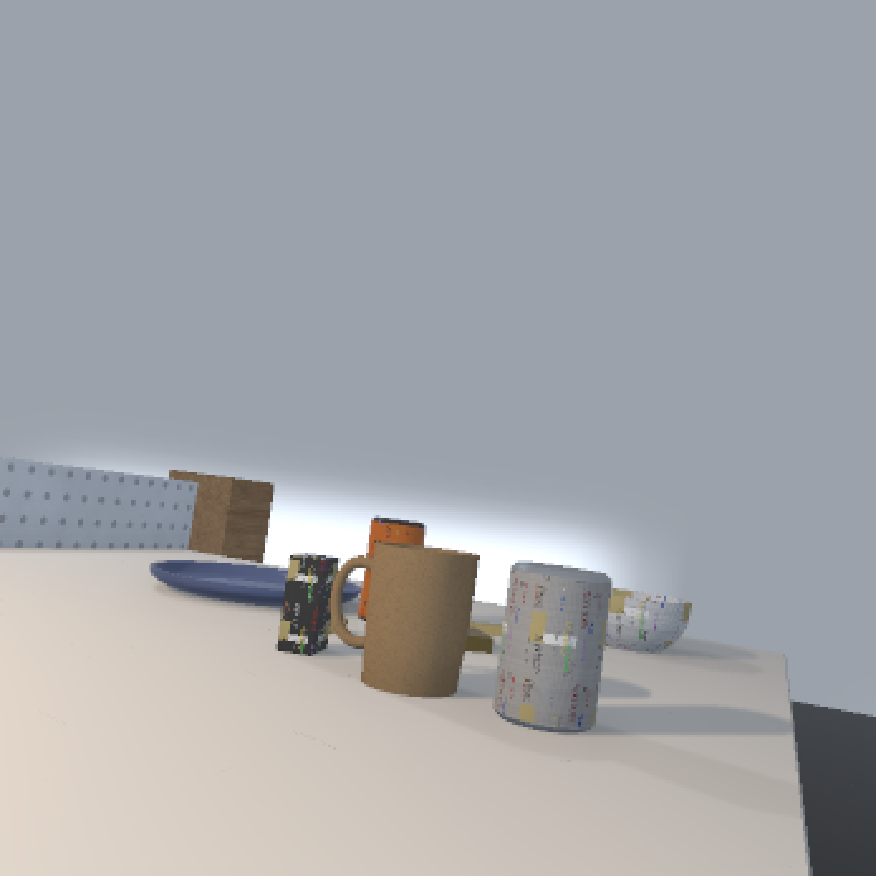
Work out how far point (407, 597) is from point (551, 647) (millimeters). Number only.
117

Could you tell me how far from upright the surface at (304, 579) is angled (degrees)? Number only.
0

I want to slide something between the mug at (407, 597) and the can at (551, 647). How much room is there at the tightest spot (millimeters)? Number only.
36

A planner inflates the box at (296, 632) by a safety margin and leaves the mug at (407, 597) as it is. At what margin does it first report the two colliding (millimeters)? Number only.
37

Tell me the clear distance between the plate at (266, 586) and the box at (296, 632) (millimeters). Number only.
190

